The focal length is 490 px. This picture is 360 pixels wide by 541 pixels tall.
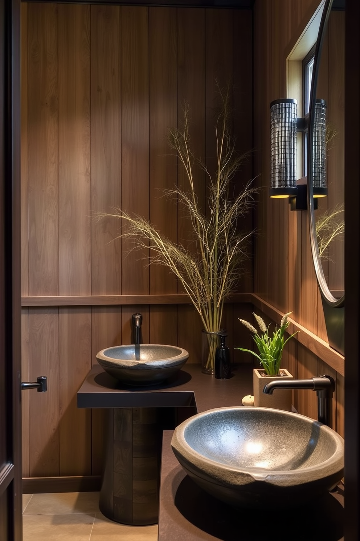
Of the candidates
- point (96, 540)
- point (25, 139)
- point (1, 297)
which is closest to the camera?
point (1, 297)

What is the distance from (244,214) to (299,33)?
3.61ft

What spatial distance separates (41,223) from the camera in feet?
8.48

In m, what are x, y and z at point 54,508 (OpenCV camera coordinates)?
(-0.61, 1.16, 2.42)

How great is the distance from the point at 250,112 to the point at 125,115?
66cm

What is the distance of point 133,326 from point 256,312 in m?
0.63

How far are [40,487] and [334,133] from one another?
227cm

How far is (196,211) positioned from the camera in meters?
2.36

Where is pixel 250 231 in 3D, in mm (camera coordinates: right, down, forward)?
(371, -207, 2600)

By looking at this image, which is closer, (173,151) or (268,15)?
(268,15)

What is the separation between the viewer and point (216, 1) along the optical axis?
8.41 ft

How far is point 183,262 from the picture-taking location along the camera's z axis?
230 centimetres

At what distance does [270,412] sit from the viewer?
1256 mm

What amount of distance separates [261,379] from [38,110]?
1857mm

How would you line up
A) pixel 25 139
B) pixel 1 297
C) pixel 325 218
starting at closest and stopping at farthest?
pixel 1 297 → pixel 325 218 → pixel 25 139

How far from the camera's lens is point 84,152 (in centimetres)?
259

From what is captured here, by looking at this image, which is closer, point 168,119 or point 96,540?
point 96,540

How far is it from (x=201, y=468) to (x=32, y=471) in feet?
6.48

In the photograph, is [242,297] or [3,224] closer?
[3,224]

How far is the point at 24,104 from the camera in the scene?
2559mm

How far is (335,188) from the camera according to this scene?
1253mm

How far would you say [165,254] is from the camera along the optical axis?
2.39 metres

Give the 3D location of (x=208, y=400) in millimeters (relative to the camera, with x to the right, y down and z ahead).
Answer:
(110, 495, 1893)
